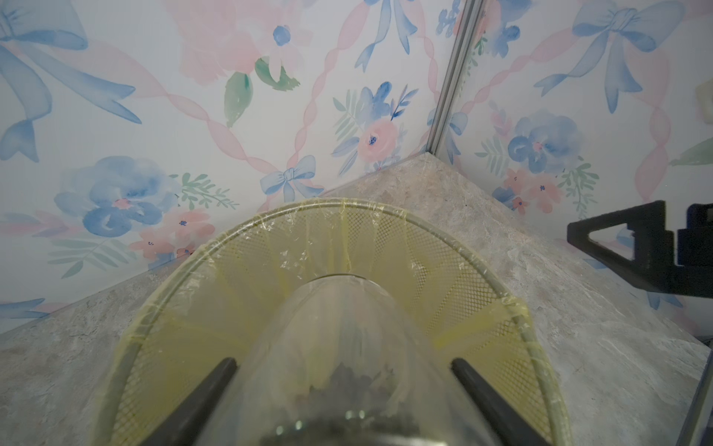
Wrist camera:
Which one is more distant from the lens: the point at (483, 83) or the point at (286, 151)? The point at (483, 83).
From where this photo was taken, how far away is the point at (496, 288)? Roughly 189 millimetres.
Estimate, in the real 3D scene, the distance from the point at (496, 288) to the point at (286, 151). Roughly 490 millimetres.
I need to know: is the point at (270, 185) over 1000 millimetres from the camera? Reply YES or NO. NO.
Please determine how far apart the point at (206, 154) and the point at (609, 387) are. Roughly 781 millimetres.
